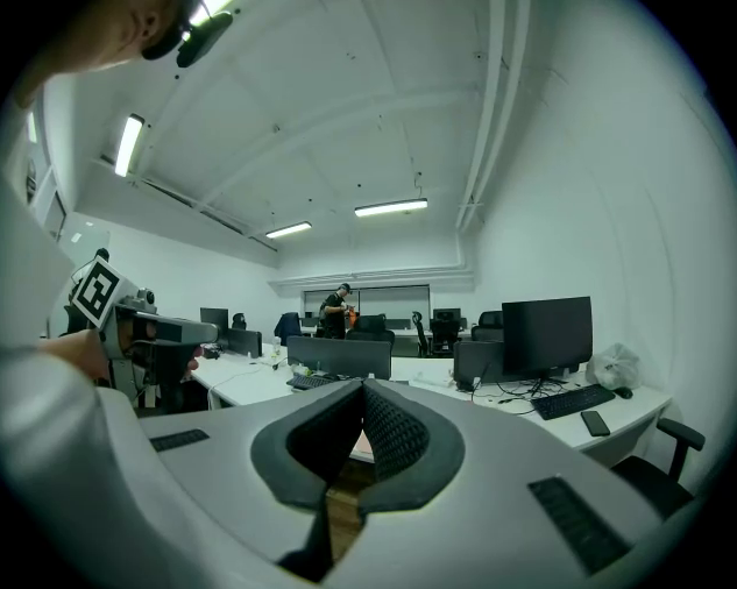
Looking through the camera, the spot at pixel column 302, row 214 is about 11.6 ft away.
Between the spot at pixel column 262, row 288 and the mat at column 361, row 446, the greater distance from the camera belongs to the spot at pixel column 262, row 288.
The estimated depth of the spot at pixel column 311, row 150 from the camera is 6.7 ft.
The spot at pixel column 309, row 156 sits 7.0 ft from the camera.
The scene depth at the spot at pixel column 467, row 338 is 10.9 ft.
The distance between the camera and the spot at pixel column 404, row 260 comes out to 12.9 ft.
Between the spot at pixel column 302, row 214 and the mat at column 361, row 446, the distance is 13.3 ft.
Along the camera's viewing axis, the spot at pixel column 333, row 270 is 14.8 ft out.
